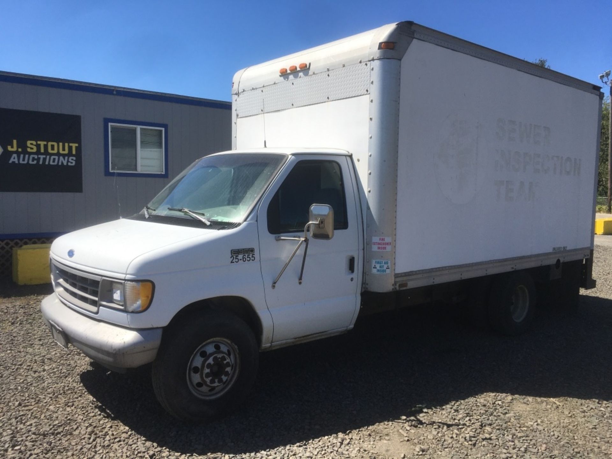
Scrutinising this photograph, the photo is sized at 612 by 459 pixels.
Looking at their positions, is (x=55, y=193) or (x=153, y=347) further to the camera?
(x=55, y=193)

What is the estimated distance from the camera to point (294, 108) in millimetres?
5562

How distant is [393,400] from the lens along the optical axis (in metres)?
4.62

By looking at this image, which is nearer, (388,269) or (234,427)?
(234,427)

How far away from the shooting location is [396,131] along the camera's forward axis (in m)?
4.83

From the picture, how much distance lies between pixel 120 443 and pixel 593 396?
13.3ft

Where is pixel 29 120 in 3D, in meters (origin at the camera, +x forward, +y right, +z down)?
(9.47, -4.89, -1.93)

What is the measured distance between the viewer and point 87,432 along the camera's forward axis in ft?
12.9

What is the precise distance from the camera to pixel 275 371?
17.1 feet

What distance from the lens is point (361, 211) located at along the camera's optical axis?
4879 mm

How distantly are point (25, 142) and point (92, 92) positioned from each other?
4.92 feet

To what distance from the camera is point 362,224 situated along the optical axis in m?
4.88

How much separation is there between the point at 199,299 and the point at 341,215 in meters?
1.52

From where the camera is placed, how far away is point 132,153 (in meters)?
10.7

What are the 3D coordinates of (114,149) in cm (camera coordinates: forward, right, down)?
(1045, -374, -157)

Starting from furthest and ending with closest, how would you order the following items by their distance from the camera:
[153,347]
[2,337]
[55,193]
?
1. [55,193]
2. [2,337]
3. [153,347]

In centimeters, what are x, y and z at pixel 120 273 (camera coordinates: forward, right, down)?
(371, -129, 31)

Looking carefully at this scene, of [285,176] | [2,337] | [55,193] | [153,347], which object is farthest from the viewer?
[55,193]

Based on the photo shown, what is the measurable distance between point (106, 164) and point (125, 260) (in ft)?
23.8

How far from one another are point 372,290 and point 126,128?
743 cm

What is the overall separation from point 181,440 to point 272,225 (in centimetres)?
174

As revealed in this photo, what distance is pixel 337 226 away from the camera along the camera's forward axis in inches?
186

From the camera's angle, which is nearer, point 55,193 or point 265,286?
point 265,286
